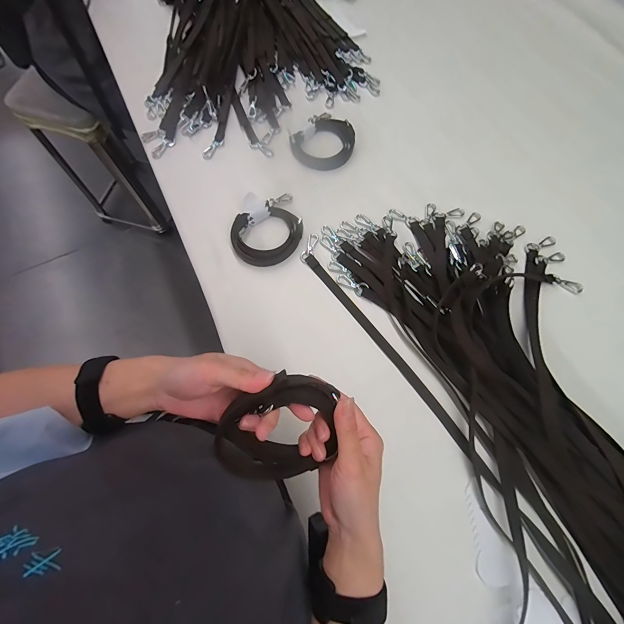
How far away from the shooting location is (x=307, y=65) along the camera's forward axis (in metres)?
0.712

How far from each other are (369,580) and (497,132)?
0.951m

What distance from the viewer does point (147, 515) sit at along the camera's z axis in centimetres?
23.2

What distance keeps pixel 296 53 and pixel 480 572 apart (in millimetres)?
1004

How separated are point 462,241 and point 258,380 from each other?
458 millimetres

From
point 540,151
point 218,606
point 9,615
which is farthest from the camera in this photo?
point 540,151

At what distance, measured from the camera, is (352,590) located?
0.264 meters

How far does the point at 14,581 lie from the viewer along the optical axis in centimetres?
16.1

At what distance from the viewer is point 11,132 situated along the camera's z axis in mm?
1668

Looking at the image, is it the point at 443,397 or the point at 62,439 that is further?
the point at 443,397

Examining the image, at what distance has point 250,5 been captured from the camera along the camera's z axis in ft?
2.371

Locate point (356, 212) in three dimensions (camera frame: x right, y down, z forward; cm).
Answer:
(8.2, -18.2, 57.5)

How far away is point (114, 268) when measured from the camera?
1611mm

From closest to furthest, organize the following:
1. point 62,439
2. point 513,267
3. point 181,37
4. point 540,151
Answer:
point 62,439 < point 513,267 < point 181,37 < point 540,151

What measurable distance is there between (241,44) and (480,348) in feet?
2.584

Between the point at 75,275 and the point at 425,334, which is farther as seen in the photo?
the point at 75,275

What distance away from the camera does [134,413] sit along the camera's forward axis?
30.7cm

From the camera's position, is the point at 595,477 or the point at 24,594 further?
the point at 595,477

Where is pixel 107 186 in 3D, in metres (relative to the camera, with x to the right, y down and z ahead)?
(-1.031, -0.630, 1.604)

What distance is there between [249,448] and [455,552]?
0.334 meters

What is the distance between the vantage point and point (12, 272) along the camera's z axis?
60.10 inches

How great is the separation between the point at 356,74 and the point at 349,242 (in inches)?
17.50

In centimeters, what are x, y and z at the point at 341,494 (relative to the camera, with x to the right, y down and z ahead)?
(2.6, 15.4, 26.4)
